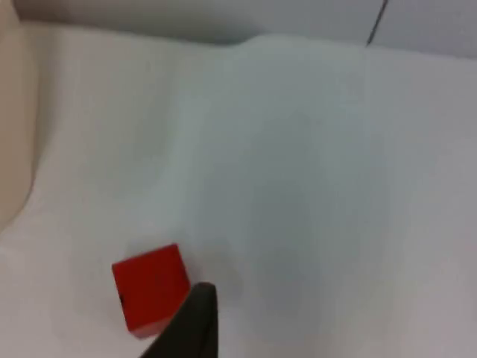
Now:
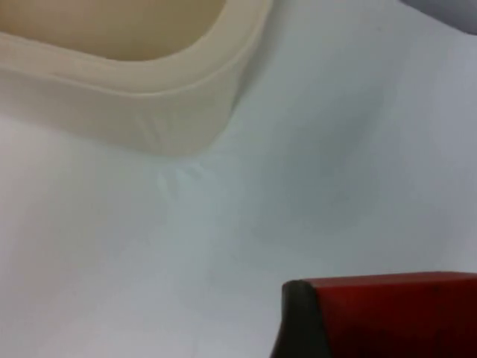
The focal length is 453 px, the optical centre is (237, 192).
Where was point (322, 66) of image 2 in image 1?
[111, 96]
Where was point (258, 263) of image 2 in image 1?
[102, 297]
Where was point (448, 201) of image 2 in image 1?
[259, 175]
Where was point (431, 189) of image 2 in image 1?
[241, 171]
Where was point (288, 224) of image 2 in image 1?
[121, 249]
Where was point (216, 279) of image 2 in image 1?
[63, 329]
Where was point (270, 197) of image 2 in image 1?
[96, 230]
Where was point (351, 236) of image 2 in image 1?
[184, 237]
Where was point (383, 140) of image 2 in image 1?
[187, 143]
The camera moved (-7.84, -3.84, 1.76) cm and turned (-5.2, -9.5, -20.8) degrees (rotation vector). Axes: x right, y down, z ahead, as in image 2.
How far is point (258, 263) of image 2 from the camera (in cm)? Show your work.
Match in image 1: (102, 297)
Lens distortion: small
With the camera's turn undone = (102, 297) rotated by (5.2, 9.5, 20.8) degrees = (161, 213)
Shift in x = 161 - 258 = -97 px
Pixels from centre = 161 - 237 = -76 px
Depth = (focal length * move right - pixels from centre * move ahead) / shift = (453 * (-7.84) - (-76) * 1.76) / (-97) = (-3551.52 - (-133.76)) / (-97) = -3417.76 / (-97) = 35.2 cm
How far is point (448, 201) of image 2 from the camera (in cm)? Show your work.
Match in image 1: (259, 175)
Lens distortion: small
With the camera's turn undone = (259, 175) rotated by (5.2, 9.5, 20.8) degrees = (347, 157)
Shift in x = 347 - 448 = -101 px
Pixels from centre = 347 - 237 = 110 px
Depth = (focal length * move right - pixels from centre * move ahead) / shift = (453 * (-7.84) - 110 * 1.76) / (-101) = (-3551.52 - 193.6) / (-101) = -3745.12 / (-101) = 37.1 cm
